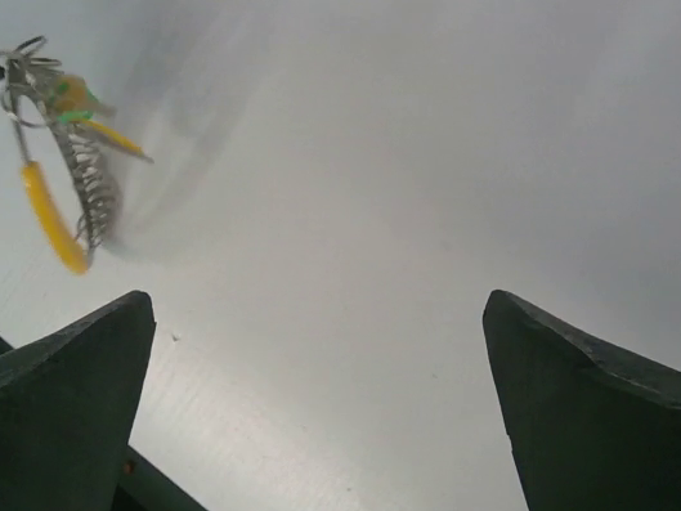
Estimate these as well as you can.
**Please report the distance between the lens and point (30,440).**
Approximately 8.5 cm.

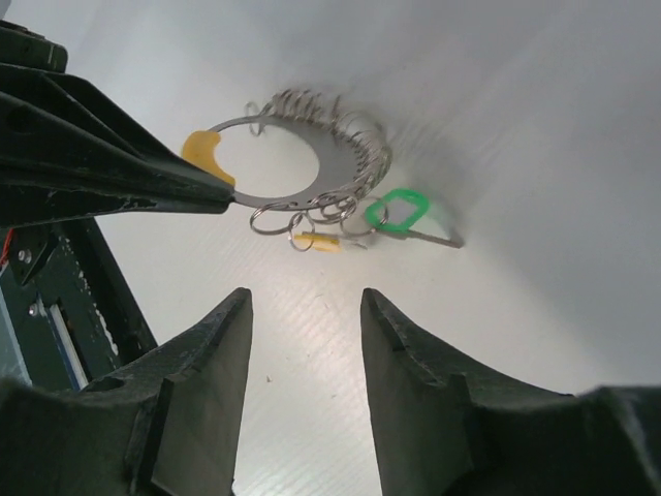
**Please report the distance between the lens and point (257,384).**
Approximately 27.9 cm.

